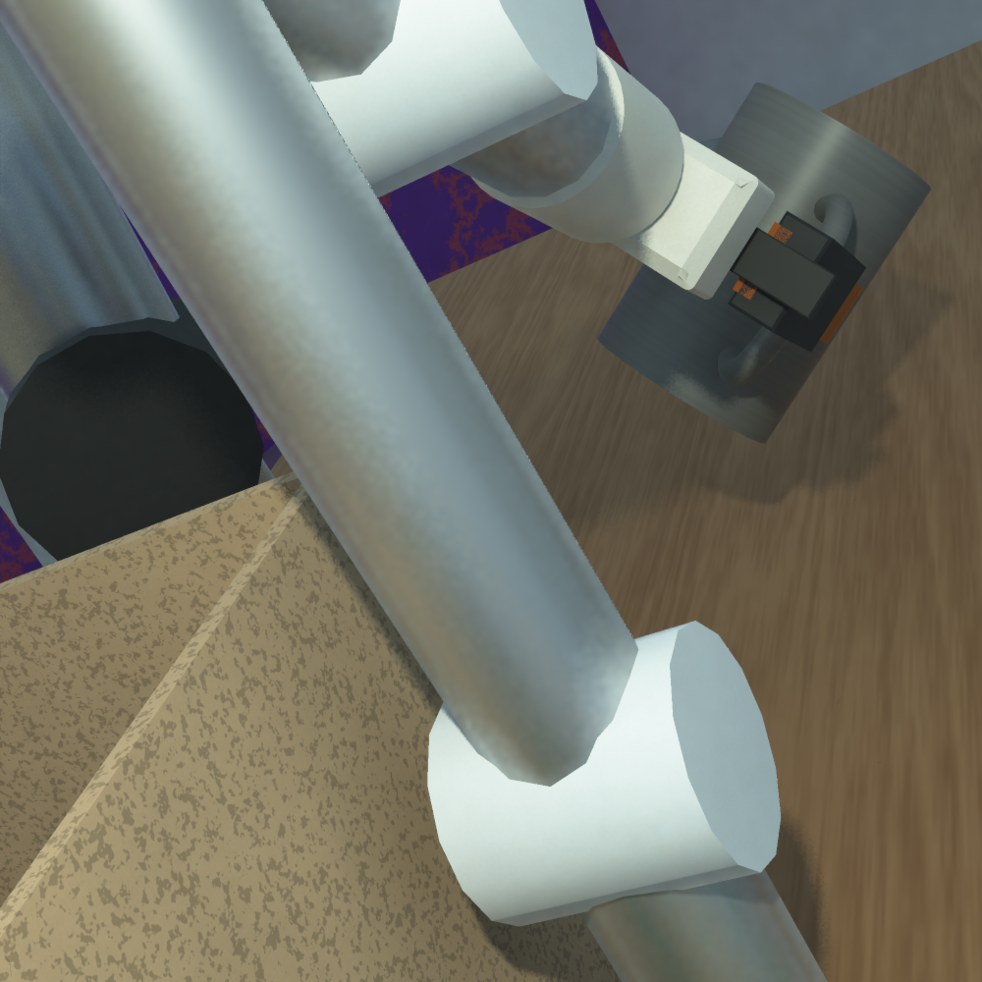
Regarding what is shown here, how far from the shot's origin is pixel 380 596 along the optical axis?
332 mm

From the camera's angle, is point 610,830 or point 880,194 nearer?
point 610,830

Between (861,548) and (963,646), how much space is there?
104 millimetres

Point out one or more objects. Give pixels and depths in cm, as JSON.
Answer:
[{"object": "mug", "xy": [719, 336], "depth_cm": 60.5}]

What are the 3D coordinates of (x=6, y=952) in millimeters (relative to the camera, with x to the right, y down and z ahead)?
(-79, 75, 267)

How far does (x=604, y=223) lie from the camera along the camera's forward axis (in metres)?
0.440

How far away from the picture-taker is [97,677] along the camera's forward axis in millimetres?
454

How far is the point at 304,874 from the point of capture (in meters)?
0.341

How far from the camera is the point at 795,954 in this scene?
0.372 metres

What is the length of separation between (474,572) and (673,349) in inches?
12.10

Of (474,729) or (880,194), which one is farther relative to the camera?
(880,194)

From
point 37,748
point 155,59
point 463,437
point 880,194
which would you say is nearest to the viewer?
point 155,59

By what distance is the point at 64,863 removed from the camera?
28.4cm

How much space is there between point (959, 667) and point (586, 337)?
1.879 ft

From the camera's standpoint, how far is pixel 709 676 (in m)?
0.354

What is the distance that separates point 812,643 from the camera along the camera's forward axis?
0.650 m

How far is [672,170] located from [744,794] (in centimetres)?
18.1

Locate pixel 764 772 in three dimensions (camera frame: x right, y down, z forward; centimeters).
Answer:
(6.1, 6.3, 36.5)
